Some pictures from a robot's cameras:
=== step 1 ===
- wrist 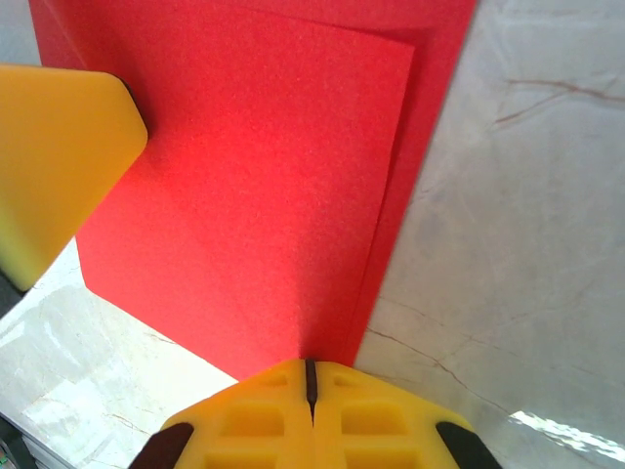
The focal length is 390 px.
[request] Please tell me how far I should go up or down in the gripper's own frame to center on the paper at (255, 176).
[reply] It's 0.050m up.
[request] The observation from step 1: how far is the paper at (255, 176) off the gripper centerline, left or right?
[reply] Roughly 0.012m to the left for the paper at (255, 176).
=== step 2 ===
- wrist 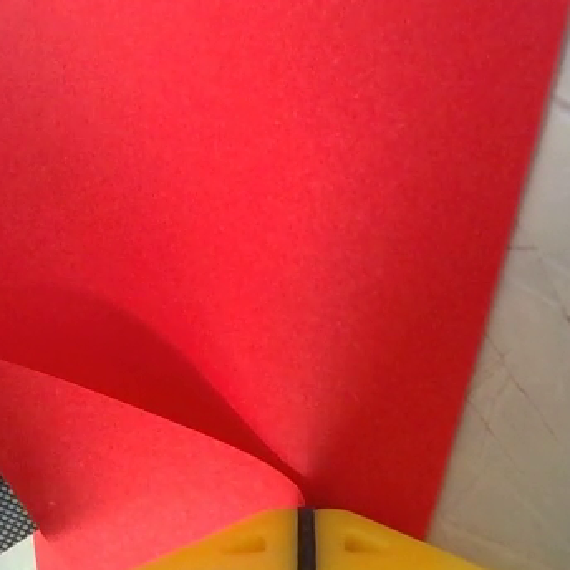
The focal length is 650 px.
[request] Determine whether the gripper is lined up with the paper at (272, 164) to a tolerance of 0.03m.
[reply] No.
